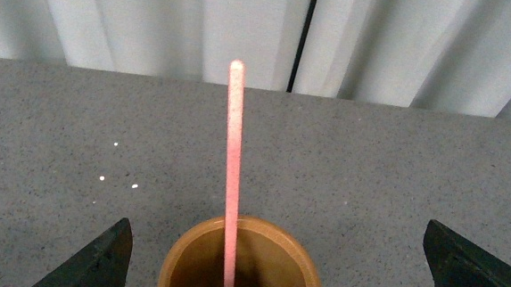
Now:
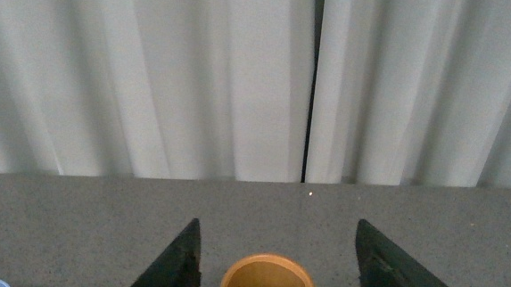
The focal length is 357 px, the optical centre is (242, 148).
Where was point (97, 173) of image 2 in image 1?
[10, 54]
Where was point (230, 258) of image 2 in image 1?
[187, 188]
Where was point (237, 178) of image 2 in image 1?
[205, 79]
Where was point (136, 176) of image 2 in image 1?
[67, 63]
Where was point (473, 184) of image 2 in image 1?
[494, 115]
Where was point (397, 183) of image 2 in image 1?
[406, 104]
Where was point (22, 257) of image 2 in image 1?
out of view
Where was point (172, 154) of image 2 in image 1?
[116, 37]
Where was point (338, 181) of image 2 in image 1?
[334, 95]
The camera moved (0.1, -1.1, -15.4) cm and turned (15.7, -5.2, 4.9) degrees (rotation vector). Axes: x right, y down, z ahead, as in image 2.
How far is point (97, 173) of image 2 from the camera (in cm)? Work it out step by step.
In image 1: (10, 54)
Lens distortion: small
Corrected for the turn = (10, 54) rotated by (-15.7, 5.2, -4.9) degrees = (56, 173)
Parallax in x = 56 - 97 = -41 px
Pixels from centre = 56 - 242 = -186 px
Depth = (focal length * move right - pixels from centre * move ahead) / parallax = (357 * 0.1 - (-186) * (-15.4)) / (-41) = (35.7 - 2864.4) / (-41) = -2828.7 / (-41) = 69.0 cm
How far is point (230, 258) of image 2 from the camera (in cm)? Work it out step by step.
In image 1: (187, 188)
Lens distortion: small
Corrected for the turn = (187, 188) rotated by (-15.7, 5.2, -4.9) degrees = (225, 296)
Parallax in y = 296 - 258 = 38 px
Pixels from centre = 296 - 148 = 148 px
Depth = (focal length * move down - pixels from centre * move ahead) / parallax = (357 * (-1.1) - 148 * (-15.4)) / 38 = (-392.7 - (-2279.2)) / 38 = 1886.5 / 38 = 49.6 cm
